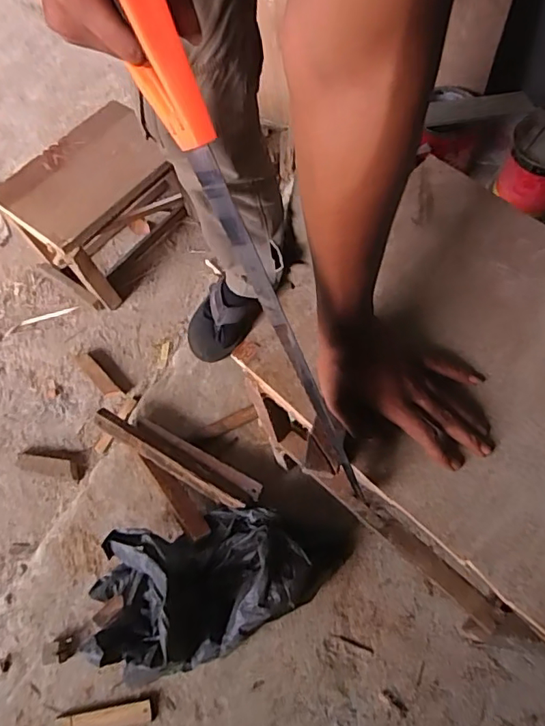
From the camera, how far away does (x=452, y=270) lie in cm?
52.9

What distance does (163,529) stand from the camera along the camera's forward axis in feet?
2.867

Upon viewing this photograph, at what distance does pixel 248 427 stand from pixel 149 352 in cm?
27.4

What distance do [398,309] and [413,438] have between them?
0.447 ft

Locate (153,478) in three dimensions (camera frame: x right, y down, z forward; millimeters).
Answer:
(-203, 198, 908)

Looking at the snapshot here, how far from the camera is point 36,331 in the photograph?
1.100m

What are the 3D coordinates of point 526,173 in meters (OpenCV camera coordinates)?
(0.505, -0.378, 0.972)

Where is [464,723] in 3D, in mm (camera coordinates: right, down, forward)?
(274, 512, 733)

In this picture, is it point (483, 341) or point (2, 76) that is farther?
point (2, 76)

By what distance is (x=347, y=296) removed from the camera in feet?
1.264

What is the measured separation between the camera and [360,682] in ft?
2.497

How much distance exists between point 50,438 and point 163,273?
40.6cm

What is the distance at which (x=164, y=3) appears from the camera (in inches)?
10.69

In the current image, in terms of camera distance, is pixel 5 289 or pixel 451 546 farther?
pixel 5 289

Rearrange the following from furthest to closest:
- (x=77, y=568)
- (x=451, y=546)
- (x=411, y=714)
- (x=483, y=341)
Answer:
(x=77, y=568)
(x=411, y=714)
(x=483, y=341)
(x=451, y=546)

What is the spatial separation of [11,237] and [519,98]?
1137mm

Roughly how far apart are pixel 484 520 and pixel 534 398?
0.414 ft

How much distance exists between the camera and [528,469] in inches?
17.82

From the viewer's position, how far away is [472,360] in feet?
1.616

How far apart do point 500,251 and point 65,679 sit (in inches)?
33.33

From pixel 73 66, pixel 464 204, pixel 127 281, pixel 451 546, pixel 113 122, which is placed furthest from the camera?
pixel 73 66

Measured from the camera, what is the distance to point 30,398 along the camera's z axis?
104.0 centimetres

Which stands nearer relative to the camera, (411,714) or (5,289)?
(411,714)
